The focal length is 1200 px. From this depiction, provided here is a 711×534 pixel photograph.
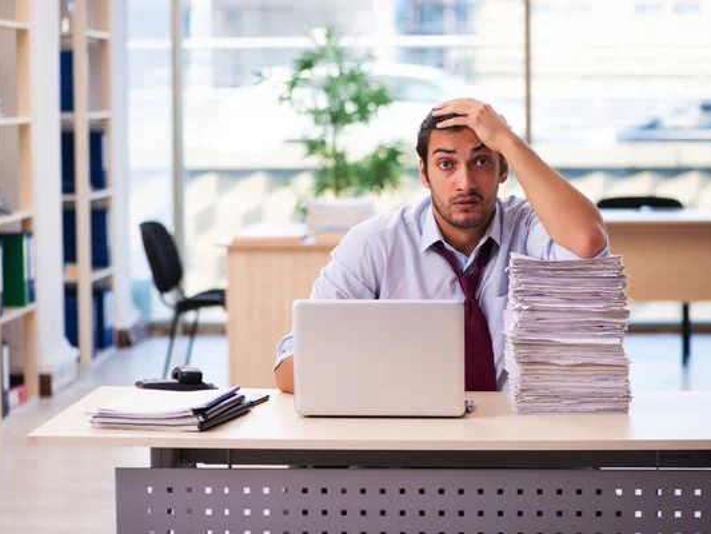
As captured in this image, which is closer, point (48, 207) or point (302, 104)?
point (48, 207)

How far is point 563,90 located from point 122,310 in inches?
125

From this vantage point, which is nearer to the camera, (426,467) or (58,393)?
(426,467)

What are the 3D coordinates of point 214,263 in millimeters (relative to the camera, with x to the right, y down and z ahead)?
(-950, -22, 8044)

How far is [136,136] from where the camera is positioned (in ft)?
25.3

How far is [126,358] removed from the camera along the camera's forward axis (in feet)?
23.2

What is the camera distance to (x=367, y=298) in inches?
121

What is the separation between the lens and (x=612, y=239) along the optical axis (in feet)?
19.7

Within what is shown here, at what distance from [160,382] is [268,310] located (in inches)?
107

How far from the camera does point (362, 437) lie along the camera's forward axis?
7.68ft

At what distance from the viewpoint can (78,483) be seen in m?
4.50

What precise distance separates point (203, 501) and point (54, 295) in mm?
3857

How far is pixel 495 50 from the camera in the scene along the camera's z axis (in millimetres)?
7753

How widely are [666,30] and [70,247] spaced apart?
3985 mm

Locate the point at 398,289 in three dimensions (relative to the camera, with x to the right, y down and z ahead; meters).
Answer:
(0.11, 0.06, 3.07)

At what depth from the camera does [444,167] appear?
9.43 ft

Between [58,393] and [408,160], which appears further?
[408,160]

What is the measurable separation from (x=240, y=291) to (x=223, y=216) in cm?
257

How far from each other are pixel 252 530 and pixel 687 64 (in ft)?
19.7

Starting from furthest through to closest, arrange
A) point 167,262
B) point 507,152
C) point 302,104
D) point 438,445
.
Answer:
1. point 302,104
2. point 167,262
3. point 507,152
4. point 438,445

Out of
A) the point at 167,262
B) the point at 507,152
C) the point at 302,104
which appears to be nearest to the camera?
the point at 507,152

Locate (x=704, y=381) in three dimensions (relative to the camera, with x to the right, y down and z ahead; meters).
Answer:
(1.84, 0.60, 6.32)

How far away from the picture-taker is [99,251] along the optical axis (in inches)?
280
